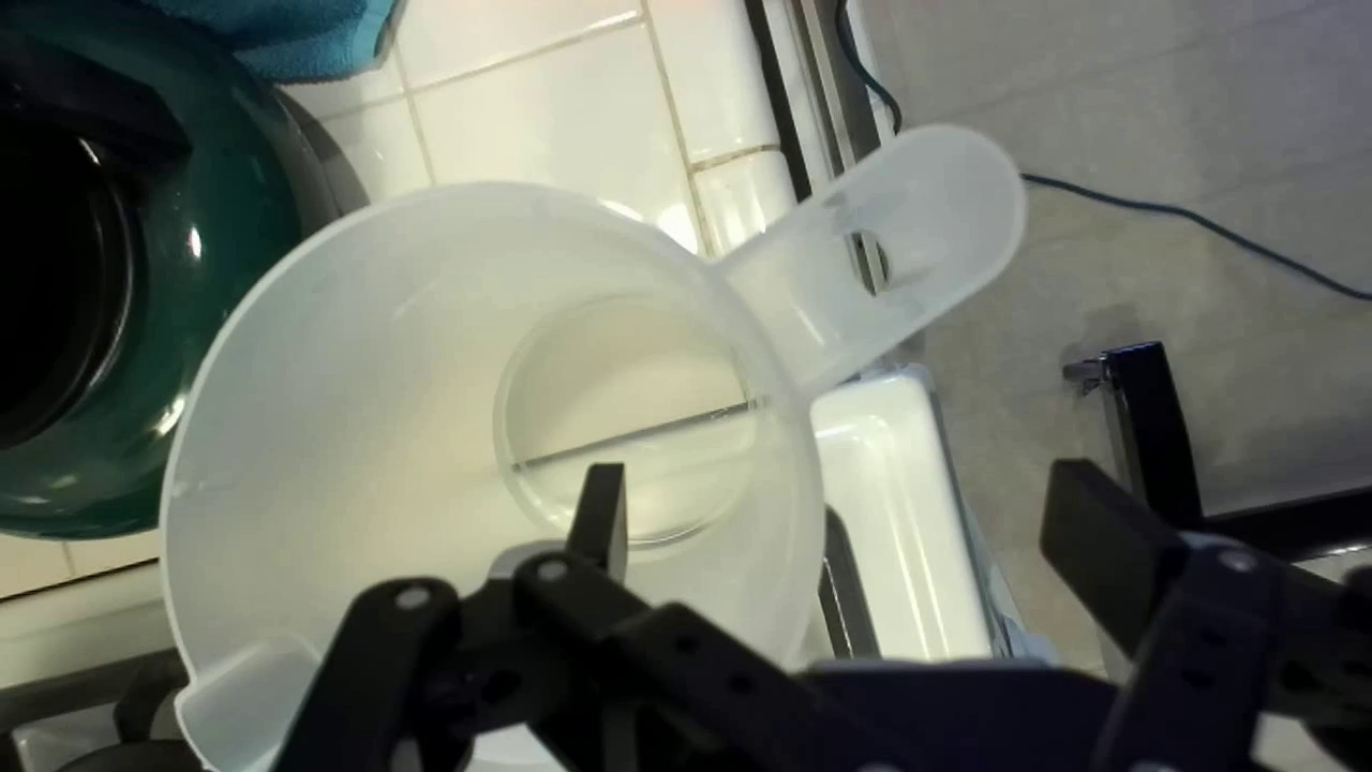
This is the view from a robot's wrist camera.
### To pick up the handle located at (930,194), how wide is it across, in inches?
1.2in

